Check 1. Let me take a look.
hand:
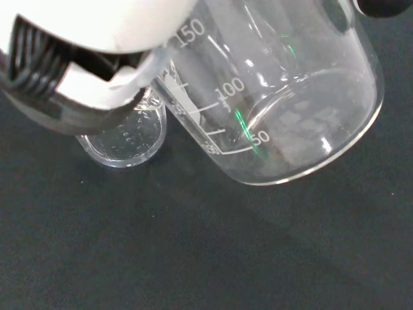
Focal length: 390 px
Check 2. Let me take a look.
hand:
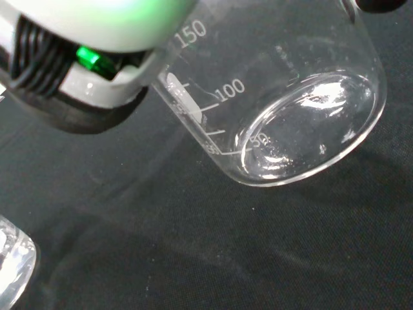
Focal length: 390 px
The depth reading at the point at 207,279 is 14.6cm.
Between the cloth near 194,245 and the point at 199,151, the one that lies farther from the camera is the point at 199,151.
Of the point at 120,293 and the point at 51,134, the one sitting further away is the point at 51,134.
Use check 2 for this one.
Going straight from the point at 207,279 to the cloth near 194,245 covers 1.9cm.
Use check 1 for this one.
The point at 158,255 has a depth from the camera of 27.0cm.
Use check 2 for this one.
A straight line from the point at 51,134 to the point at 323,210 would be 28.0cm long.
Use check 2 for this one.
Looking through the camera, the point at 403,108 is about 15.5cm away.
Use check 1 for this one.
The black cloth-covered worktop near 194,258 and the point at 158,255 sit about 2.5cm from each other.
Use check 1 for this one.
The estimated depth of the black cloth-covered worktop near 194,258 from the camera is 27.1cm.
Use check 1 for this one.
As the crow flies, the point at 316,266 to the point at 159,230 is 11.1cm.
